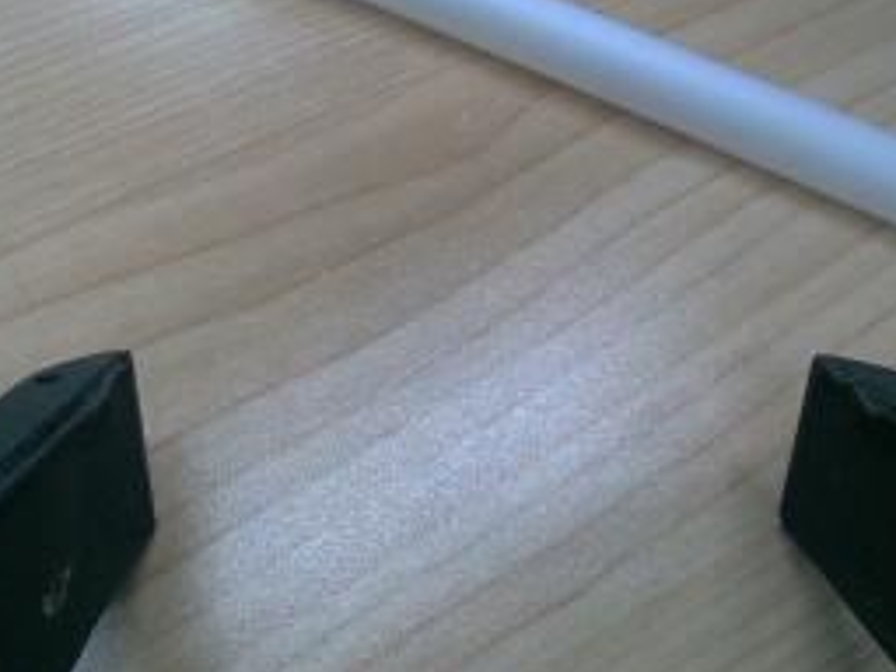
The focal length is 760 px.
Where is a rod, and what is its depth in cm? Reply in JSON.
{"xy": [799, 145], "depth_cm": 12.5}
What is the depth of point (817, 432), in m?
0.08
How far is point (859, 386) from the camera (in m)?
0.08
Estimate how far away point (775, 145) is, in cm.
12.6
